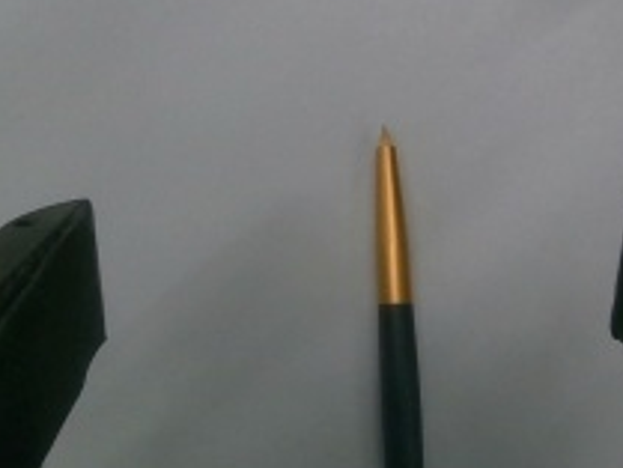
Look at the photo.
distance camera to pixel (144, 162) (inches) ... 5.9
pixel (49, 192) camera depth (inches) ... 5.8
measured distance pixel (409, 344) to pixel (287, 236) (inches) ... 1.4
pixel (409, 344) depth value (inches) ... 5.6
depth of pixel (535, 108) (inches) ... 6.2
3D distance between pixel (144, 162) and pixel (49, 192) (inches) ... 0.9
